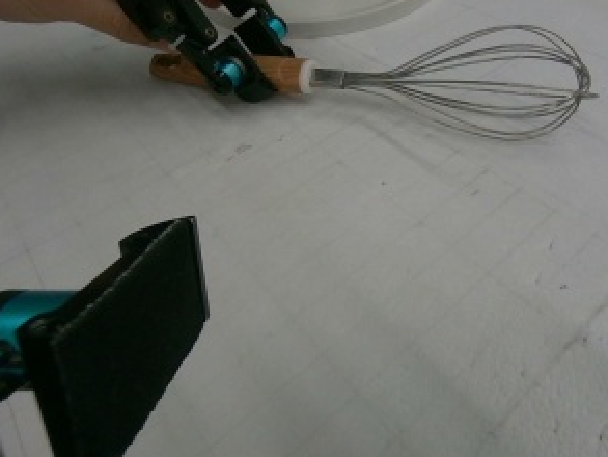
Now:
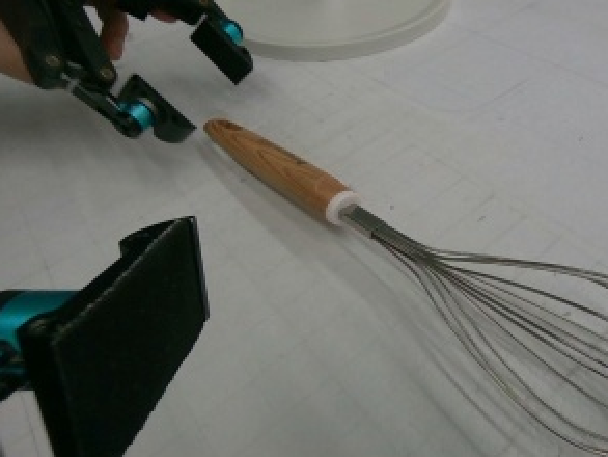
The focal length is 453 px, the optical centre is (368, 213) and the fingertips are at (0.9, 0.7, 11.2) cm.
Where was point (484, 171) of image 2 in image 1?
[478, 145]
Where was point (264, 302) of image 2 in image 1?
[252, 281]
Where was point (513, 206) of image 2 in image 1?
[507, 179]
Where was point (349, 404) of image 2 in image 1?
[339, 381]
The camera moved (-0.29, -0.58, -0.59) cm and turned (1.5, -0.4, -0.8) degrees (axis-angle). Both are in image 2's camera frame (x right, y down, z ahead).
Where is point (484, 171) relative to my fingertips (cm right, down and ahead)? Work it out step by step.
In image 1: (478, 145)
Lens distortion: small
With the camera's turn undone = (478, 145) rotated by (-1.5, 0.4, 0.8) degrees = (482, 159)
Disparity in y = 159 - 171 = -12 px
Pixels from centre = 159 - 213 = -54 px
Depth = (focal length * move down - pixels from centre * move ahead) / disparity = (453 * (-0.58) - (-54) * (-0.59)) / (-12) = (-262.74 - 31.86) / (-12) = -294.6 / (-12) = 24.6 cm
Right of the camera = (x - centre x) * depth / focal length = (484 - 368) * 24.6 / 453 = 6.3 cm
Down from the camera = (y - centre y) * depth / focal length = (171 - 213) * 24.6 / 453 = -2.3 cm
From the fingertips = (right, down, depth) - fingertips = (6.3, -2.3, 24.6) - (0.9, 0.7, 11.2) = (5.4, -3.0, 13.4) cm
Is that point where the fingertips would close? no
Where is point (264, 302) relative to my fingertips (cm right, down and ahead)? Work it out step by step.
In image 1: (252, 281)
Lens distortion: small
With the camera's turn undone = (252, 281) rotated by (-1.5, 0.4, 0.8) degrees = (254, 291)
Disparity in y = 291 - 302 = -11 px
Pixels from centre = 291 - 213 = 78 px
Depth = (focal length * move down - pixels from centre * move ahead) / disparity = (453 * (-0.58) - 78 * (-0.59)) / (-11) = (-262.74 - (-46.02)) / (-11) = -216.72 / (-11) = 19.7 cm
Right of the camera = (x - centre x) * depth / focal length = (264 - 368) * 19.7 / 453 = -4.5 cm
Down from the camera = (y - centre y) * depth / focal length = (302 - 213) * 19.7 / 453 = 3.9 cm
From the fingertips = (right, down, depth) - fingertips = (-4.5, 3.9, 19.7) - (0.9, 0.7, 11.2) = (-5.4, 3.2, 8.5) cm
Is that point where the fingertips would close? no
